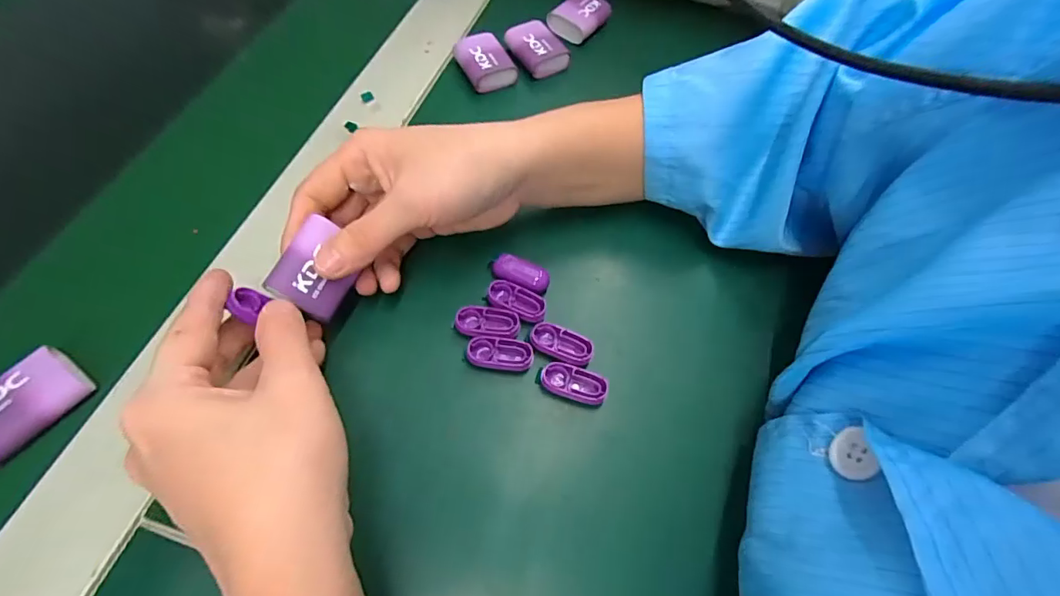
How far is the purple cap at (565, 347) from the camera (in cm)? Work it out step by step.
Opposite edges: (529, 332), (592, 357)
Physical size: about 3.6 cm
Size in pixels = sqrt((592 - 529)^2 + (357 - 332)^2) = 68 px
Focal length: about 490 px
Depth = focal length * physical size / size in pixels = 490 * 3.6 / 68 = 25.9 cm
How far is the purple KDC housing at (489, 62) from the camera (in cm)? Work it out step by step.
Opposite edges: (467, 36), (501, 89)
Physical size: about 4.5 cm
Size in pixels = sqrt((501 - 467)^2 + (89 - 36)^2) = 63 px
Depth = focal length * physical size / size in pixels = 490 * 4.5 / 63 = 35.0 cm
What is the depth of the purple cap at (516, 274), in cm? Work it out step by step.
Opposite edges: (492, 262), (549, 283)
Physical size: about 3.4 cm
Size in pixels = sqrt((549 - 492)^2 + (283 - 262)^2) = 61 px
Depth = focal length * physical size / size in pixels = 490 * 3.4 / 61 = 27.3 cm
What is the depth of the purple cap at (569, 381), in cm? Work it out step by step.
Opposite edges: (540, 372), (607, 394)
Physical size: about 3.6 cm
Size in pixels = sqrt((607 - 540)^2 + (394 - 372)^2) = 71 px
Depth = focal length * physical size / size in pixels = 490 * 3.6 / 71 = 24.8 cm
